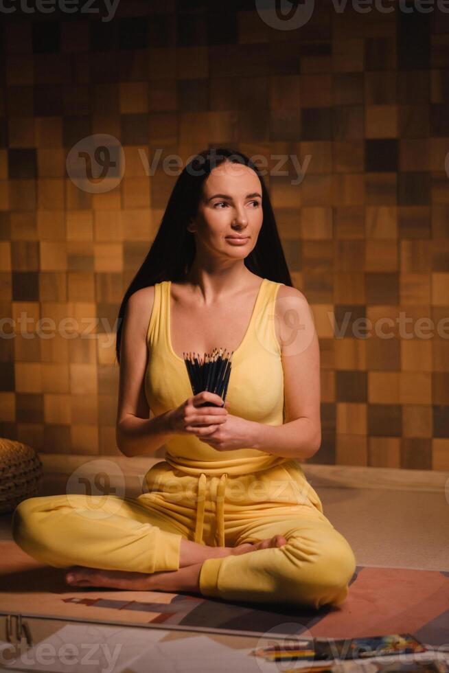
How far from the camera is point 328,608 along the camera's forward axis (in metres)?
2.19

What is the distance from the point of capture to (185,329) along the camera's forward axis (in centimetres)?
245

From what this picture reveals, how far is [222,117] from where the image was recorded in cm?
355

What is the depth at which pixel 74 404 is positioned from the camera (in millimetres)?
3797

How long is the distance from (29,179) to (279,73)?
1.12m

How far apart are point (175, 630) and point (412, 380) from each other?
174 centimetres

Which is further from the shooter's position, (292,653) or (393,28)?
(393,28)

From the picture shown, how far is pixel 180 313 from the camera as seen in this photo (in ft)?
8.14

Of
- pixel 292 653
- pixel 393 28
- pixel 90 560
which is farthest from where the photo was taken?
pixel 393 28

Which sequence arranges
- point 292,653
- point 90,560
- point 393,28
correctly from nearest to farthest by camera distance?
point 292,653 → point 90,560 → point 393,28

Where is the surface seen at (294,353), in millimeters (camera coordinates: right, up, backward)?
(186, -45, -2400)

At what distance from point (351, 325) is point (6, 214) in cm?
153

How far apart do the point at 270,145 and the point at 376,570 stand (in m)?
1.74

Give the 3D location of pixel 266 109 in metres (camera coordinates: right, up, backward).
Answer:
(0.17, 0.89, -3.51)

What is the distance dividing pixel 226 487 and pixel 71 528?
1.36 ft

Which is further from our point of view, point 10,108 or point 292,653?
point 10,108

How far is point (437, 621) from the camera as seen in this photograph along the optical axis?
209cm

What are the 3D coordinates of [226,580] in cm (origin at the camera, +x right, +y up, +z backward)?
(1, -59, -218)

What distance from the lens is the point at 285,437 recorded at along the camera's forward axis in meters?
2.29

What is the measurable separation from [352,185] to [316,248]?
0.91 ft

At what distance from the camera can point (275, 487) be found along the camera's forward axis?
2.38 metres

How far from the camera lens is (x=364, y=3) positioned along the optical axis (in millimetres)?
3369
